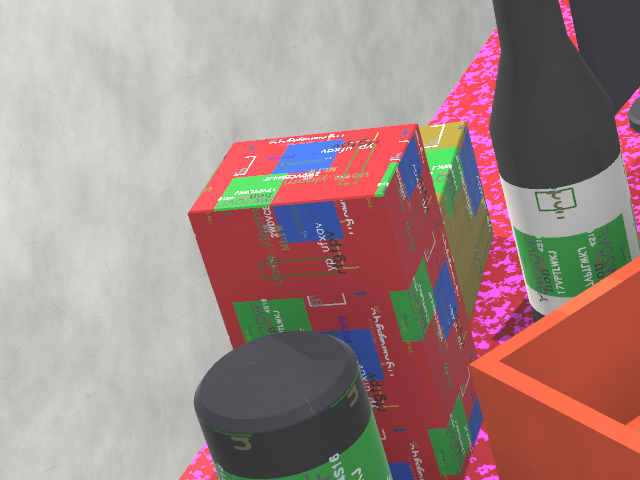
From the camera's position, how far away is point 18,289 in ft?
3.847

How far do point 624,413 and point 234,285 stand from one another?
0.652 feet

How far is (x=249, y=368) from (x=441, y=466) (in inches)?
4.87

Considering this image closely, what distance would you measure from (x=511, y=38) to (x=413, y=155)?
0.071 metres

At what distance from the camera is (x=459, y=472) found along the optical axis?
0.857m

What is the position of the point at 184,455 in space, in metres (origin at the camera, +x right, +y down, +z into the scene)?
(-0.102, 0.163, 1.353)

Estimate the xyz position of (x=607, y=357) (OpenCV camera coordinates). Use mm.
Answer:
(136, 55, 846)

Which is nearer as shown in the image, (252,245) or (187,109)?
(252,245)

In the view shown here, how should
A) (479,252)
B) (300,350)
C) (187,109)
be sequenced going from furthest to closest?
(187,109) > (479,252) > (300,350)

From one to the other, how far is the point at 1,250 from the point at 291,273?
1.274 ft

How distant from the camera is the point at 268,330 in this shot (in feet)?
2.760

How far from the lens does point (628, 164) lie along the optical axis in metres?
1.092

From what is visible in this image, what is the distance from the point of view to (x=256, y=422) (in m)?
0.751

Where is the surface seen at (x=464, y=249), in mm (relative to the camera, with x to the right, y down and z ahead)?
(80, 5, 987)

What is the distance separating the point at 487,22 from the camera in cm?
190.9

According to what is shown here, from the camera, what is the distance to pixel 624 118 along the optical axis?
45.14 inches

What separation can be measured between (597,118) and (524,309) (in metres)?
0.170

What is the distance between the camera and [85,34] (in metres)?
1.244

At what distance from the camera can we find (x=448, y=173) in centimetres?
97.3

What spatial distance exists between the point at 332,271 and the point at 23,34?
445 millimetres

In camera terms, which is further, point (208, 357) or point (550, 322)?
point (208, 357)

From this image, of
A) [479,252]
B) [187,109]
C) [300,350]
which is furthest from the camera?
[187,109]

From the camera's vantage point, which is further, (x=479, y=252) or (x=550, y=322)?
(x=479, y=252)
